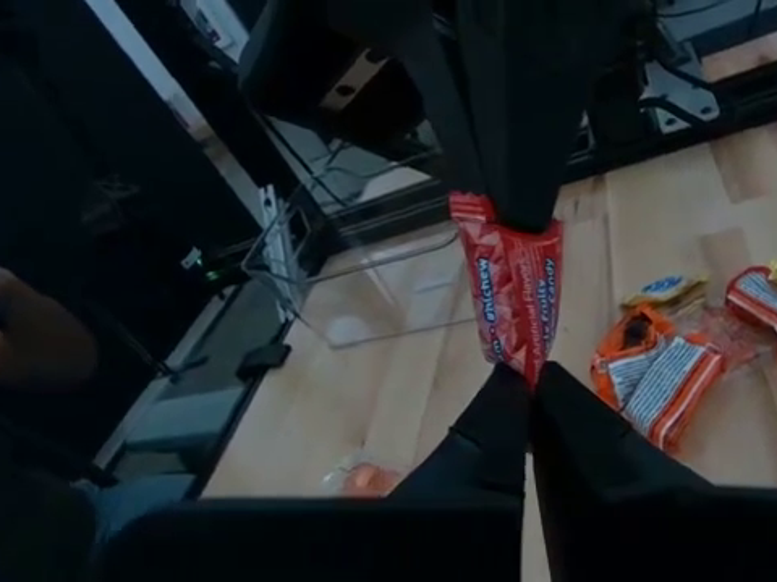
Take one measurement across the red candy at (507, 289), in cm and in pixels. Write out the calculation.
True size ≈ 1.7 cm
Edges: (471, 289), (559, 289)
Apparent size = 559 - 471 = 88 px
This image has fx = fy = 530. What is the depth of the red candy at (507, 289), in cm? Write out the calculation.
Depth = focal length × true size / apparent size = 530 × 1.7 / 88 = 10.2 cm
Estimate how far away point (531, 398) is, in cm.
8.9
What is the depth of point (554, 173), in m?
0.111
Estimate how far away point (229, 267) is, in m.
0.716
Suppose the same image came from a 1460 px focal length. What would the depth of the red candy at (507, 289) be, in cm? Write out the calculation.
Depth = focal length × true size / apparent size = 1460 × 1.7 / 88 = 28.2 cm
